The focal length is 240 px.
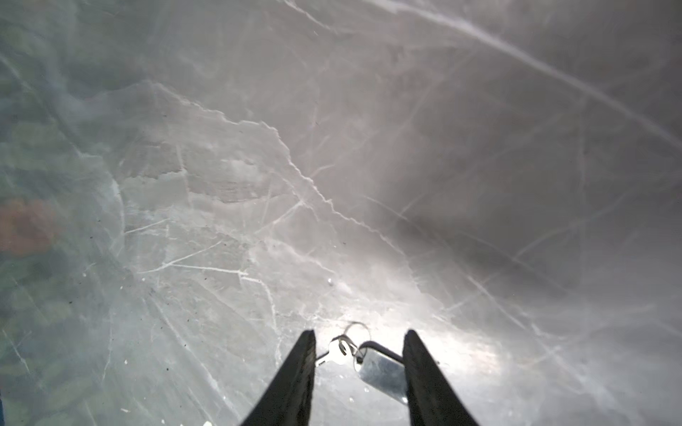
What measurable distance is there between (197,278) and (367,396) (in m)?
0.160

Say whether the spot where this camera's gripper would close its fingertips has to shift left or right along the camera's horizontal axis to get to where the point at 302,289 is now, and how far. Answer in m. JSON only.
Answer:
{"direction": "left", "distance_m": 0.037}

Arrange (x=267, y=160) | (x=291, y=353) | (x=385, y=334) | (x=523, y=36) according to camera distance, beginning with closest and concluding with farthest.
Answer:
1. (x=291, y=353)
2. (x=523, y=36)
3. (x=385, y=334)
4. (x=267, y=160)

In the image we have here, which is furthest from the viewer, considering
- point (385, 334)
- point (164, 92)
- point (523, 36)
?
point (164, 92)

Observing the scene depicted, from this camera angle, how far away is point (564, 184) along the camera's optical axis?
0.110 metres

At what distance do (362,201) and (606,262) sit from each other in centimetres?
11.7

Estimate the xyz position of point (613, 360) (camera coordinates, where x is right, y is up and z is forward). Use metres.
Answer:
(0.115, -0.066, 0.107)

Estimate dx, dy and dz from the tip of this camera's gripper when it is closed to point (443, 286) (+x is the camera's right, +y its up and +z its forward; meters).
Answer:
(0.048, 0.009, 0.037)

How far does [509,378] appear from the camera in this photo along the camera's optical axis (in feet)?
0.401

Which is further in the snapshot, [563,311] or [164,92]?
[164,92]

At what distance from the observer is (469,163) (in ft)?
0.405

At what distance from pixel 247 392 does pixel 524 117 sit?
0.832ft

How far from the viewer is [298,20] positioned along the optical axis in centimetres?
15.4

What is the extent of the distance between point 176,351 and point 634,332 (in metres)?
0.315

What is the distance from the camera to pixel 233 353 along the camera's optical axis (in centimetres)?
19.1

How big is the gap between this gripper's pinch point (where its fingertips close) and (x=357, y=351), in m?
0.067

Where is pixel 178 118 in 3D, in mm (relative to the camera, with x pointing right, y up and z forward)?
(-150, 68, 199)

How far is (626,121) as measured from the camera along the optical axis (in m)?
0.101

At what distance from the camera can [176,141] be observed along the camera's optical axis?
0.201 m

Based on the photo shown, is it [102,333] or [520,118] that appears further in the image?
[102,333]

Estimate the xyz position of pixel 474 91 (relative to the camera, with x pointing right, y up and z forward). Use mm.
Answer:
(59, 54, 121)

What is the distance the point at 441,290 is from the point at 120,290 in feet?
1.021

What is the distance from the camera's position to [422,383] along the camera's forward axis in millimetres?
68

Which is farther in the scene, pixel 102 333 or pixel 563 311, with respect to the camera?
pixel 102 333

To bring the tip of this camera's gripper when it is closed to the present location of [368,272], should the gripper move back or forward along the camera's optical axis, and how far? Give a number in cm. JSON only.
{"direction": "forward", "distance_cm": 5.2}

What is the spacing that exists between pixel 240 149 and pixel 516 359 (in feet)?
0.684

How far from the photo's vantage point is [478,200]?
0.403 ft
